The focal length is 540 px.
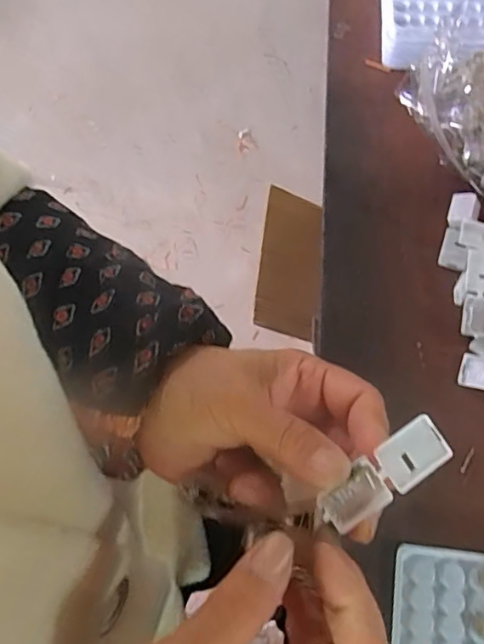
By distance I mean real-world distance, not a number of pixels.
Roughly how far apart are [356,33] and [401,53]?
0.176 ft

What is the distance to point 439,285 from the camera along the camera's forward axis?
13.95 inches

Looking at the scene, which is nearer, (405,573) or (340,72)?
(405,573)

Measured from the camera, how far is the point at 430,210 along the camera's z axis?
0.369 meters

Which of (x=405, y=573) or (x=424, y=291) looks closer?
(x=405, y=573)

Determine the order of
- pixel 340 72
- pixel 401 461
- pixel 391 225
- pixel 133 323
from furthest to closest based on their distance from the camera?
pixel 340 72, pixel 391 225, pixel 133 323, pixel 401 461

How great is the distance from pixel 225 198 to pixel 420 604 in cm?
106.0

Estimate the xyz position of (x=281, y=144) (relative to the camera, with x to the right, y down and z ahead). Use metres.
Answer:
(0.111, -0.459, 1.335)

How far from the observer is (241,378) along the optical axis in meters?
0.251

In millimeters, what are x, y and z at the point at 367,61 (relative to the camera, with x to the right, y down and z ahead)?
(108, -224, 430)

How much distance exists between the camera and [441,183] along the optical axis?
1.211 feet

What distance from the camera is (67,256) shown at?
31.9 centimetres

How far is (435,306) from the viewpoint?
351mm

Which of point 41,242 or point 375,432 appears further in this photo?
point 41,242

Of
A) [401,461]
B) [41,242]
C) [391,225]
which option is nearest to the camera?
[401,461]

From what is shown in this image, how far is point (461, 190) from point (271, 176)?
3.023ft

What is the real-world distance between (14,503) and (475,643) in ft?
0.766

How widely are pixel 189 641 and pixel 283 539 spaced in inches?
1.73

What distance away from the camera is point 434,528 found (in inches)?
11.81

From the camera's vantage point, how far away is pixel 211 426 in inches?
9.57

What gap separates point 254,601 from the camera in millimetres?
200

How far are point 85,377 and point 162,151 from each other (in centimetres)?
114.6

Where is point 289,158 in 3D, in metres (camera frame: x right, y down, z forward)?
(0.126, -0.409, 1.293)
